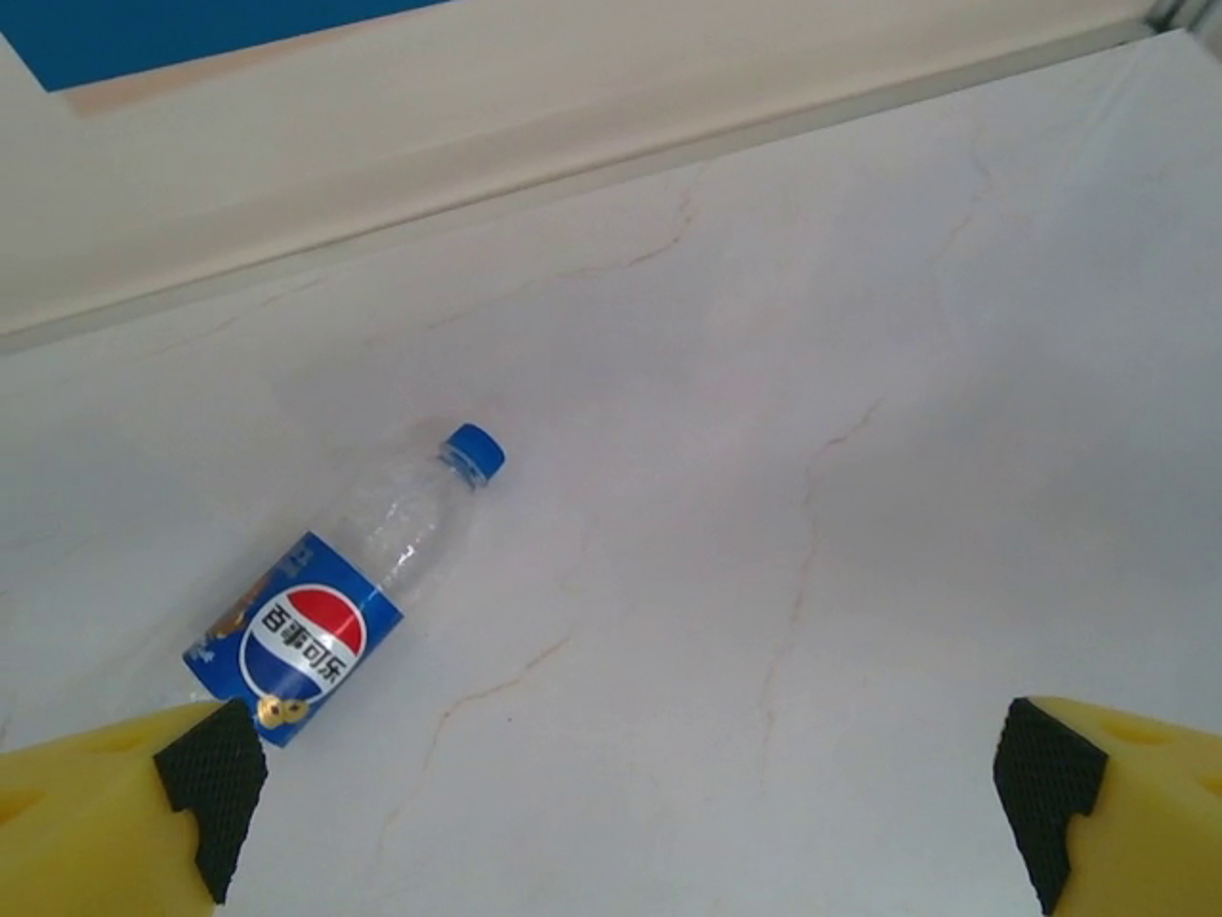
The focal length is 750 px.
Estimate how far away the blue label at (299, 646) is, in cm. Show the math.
True size ≈ 5.8 cm
Endpoints: (247, 594), (337, 684)
Size in the image = √((337 - 247)² + (684 - 594)²) = 127 px
Distance = focal length × true size / size in the image = 750 × 5.8 / 127 = 34.3 cm
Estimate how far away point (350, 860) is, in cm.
33.5
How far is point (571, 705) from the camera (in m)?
0.367
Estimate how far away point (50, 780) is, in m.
0.072
